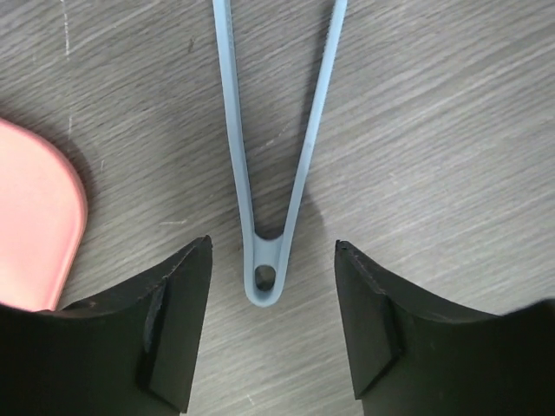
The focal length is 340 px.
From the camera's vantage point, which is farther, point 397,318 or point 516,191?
point 516,191

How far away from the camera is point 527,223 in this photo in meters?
0.173

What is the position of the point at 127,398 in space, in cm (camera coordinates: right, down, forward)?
(-3.2, 4.1, 7.2)

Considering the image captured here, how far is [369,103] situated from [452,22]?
0.157ft

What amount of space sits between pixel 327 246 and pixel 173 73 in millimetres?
106

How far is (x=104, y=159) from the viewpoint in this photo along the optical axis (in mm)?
152

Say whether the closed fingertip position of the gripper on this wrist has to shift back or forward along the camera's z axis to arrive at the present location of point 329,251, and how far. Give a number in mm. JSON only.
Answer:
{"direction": "forward", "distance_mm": 21}

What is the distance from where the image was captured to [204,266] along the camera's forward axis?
131mm

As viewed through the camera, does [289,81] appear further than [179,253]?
Yes

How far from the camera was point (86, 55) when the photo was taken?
0.139 m

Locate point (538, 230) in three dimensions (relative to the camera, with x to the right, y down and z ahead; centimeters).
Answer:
(13.5, 1.2, 17.4)

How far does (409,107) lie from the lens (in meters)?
0.153

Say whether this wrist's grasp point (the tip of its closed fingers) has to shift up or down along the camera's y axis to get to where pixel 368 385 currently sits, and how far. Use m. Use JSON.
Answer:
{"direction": "down", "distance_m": 0.031}

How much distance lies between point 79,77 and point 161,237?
7.8cm

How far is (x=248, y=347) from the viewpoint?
7.22 inches

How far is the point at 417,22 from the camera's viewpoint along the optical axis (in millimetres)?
144

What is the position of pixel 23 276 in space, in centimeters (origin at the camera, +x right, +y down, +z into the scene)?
(-12.3, 3.3, 16.2)

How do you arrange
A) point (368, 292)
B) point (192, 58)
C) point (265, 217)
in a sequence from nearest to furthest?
point (368, 292) → point (192, 58) → point (265, 217)

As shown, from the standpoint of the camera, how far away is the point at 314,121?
15.0 centimetres

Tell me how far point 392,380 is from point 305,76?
120 mm

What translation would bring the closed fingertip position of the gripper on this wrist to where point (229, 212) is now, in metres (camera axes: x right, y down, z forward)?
(-0.021, -0.016, 0.013)

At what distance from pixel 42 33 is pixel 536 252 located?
0.254m

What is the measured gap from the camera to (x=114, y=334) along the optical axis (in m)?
0.061

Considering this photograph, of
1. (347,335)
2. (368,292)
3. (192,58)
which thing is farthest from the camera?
(192,58)

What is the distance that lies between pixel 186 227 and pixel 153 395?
90 millimetres

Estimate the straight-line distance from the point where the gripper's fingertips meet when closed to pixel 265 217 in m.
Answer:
0.020
